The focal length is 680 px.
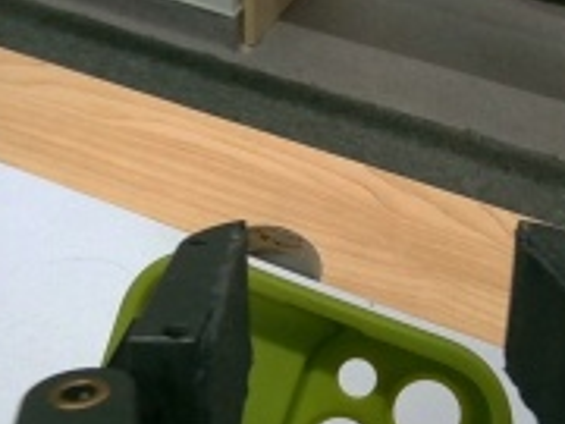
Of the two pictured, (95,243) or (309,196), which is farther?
(309,196)

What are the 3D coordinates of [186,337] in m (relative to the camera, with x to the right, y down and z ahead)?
(-0.010, 0.013, 0.071)

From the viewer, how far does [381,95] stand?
1437 millimetres

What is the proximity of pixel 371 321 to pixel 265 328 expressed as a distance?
0.02 metres

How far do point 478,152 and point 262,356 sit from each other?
1265mm

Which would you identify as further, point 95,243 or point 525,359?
point 95,243

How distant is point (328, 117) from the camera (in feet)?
4.54

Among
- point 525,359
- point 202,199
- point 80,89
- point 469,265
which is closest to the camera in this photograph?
point 525,359

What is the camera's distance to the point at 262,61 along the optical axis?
1.51m

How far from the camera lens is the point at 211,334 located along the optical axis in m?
0.07

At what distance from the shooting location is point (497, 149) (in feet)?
4.38

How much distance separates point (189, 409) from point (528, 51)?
1668mm

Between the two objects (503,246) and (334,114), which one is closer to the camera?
(503,246)

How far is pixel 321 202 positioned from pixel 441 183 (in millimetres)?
974

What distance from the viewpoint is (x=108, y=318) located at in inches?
9.99

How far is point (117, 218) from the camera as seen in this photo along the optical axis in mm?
289

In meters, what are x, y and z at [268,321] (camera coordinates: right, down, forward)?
(-0.003, 0.021, 0.131)

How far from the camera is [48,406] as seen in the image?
6.5cm

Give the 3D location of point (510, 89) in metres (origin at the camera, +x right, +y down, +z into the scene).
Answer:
(0.498, -0.267, 1.471)

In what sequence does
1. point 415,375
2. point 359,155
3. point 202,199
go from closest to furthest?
point 415,375 → point 202,199 → point 359,155

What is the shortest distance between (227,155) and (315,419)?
0.773ft

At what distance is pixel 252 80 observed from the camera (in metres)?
1.46
